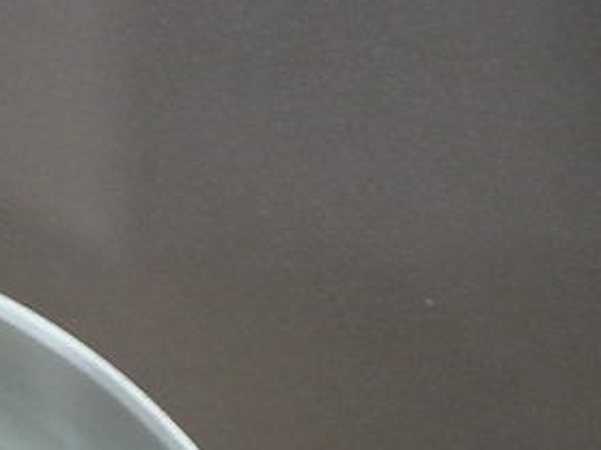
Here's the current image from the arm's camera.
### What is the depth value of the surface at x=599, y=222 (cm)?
17.8

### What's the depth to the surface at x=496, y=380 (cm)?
17.7

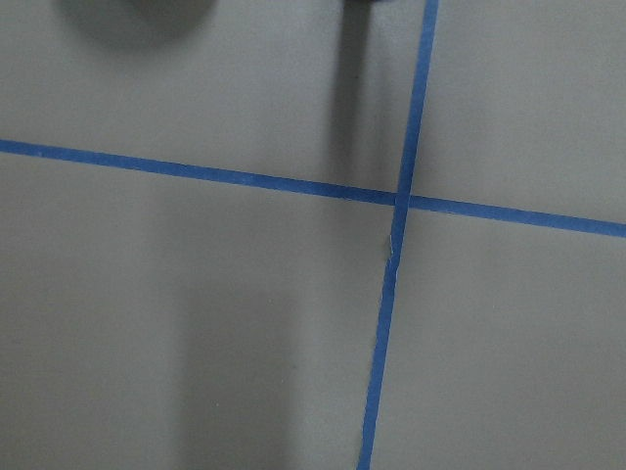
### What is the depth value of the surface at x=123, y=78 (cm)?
35.4

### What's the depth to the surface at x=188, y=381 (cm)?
35.2

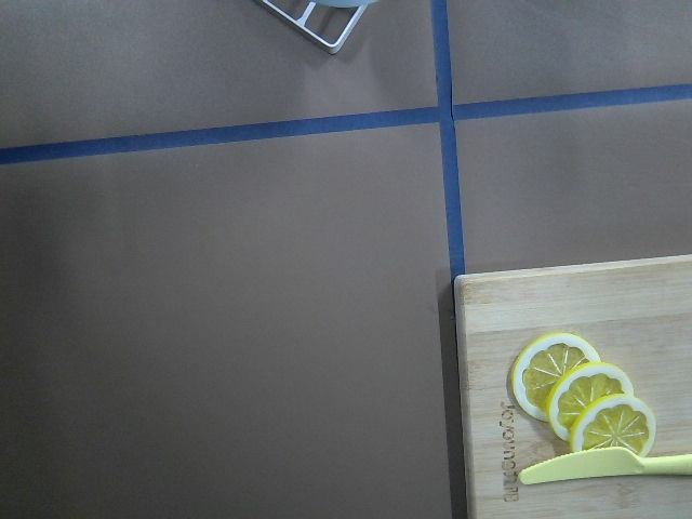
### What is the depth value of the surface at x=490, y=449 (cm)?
33.8

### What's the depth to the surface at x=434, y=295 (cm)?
34.0

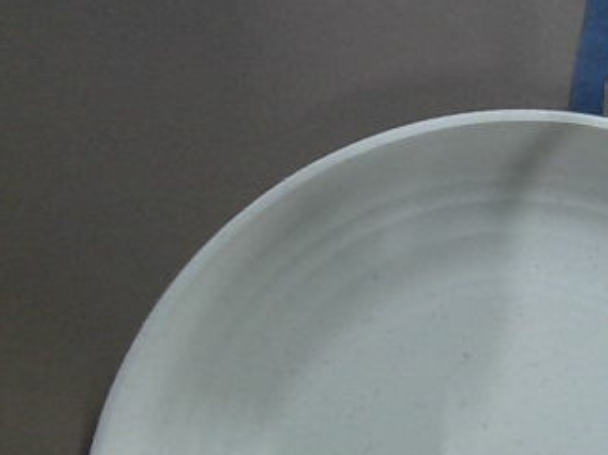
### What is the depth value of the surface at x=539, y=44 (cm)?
23.3

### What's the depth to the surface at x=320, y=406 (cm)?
22.6

